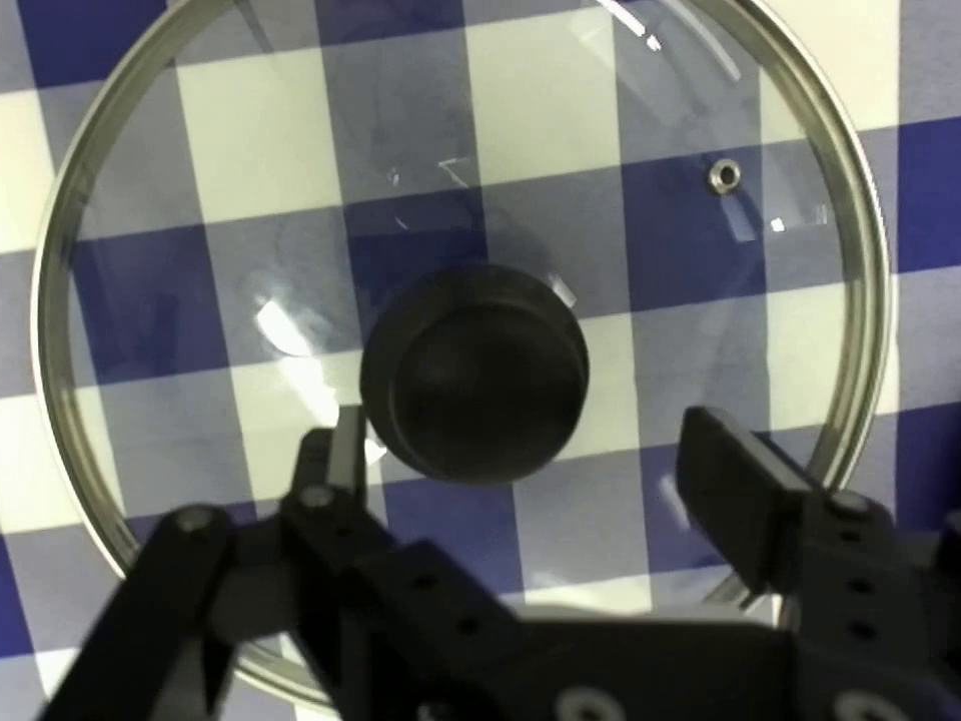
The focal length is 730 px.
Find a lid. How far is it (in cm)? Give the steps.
Position in the image: (330, 151)
Opposite edges: (35, 305), (888, 305)
Size in pixels = 888 − 35 = 853 px
Actual size ≈ 25.5 cm
Depth = focal length × actual size / size in pixels = 730 × 25.5 / 853 = 21.8 cm
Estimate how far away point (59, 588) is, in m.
0.251
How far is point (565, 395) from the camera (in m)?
0.170
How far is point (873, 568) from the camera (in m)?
0.098
